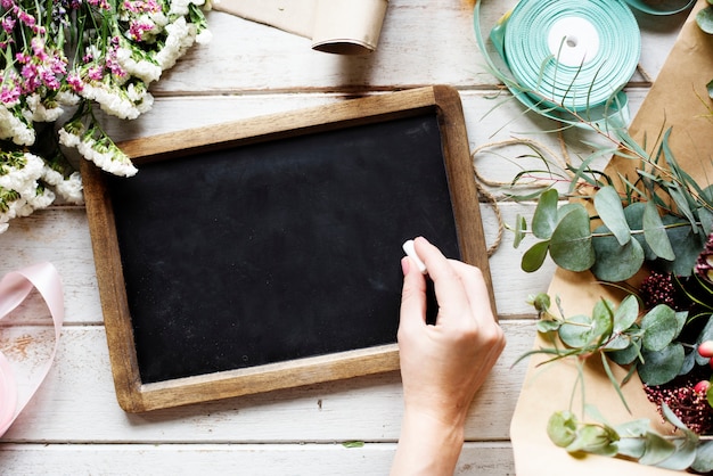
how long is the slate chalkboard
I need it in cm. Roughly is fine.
33 centimeters
